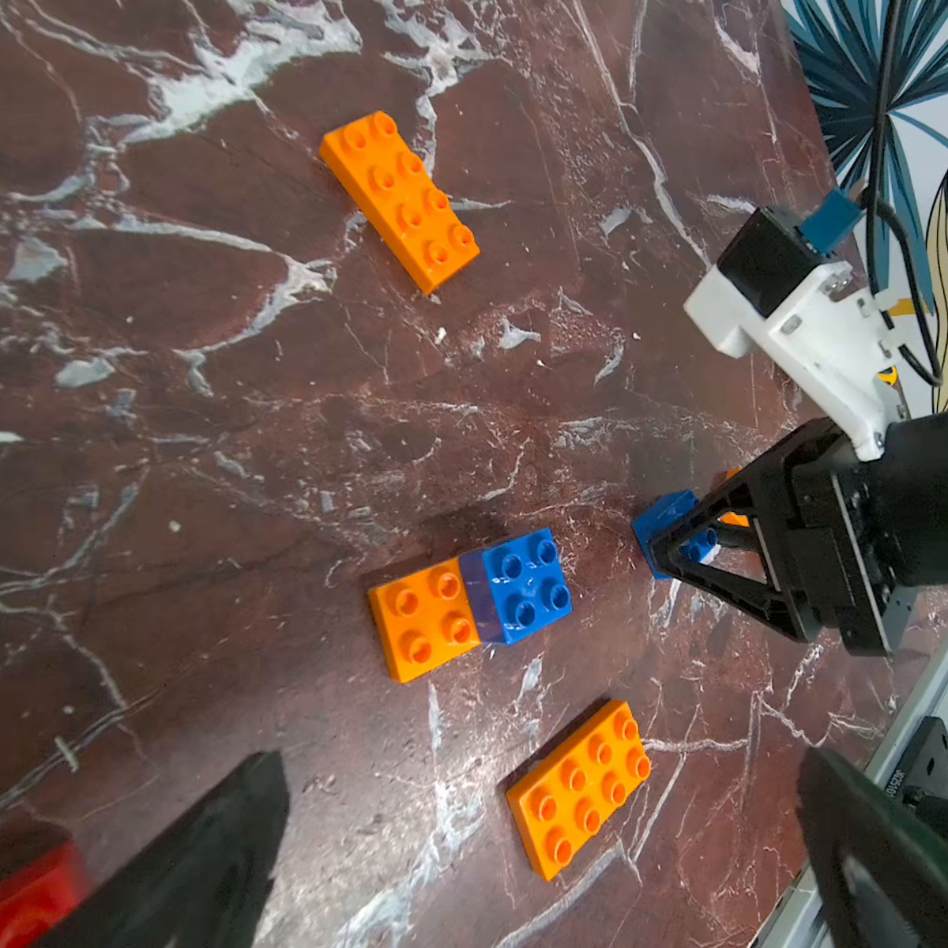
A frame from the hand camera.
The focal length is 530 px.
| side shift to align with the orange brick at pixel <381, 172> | 6.2 cm to the left |
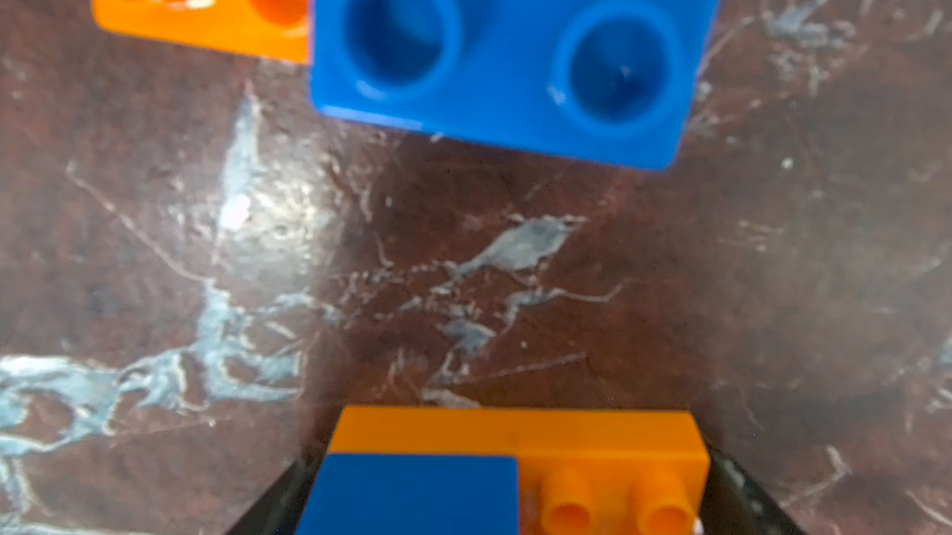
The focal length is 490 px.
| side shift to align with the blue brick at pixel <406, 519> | 1.5 cm to the left |
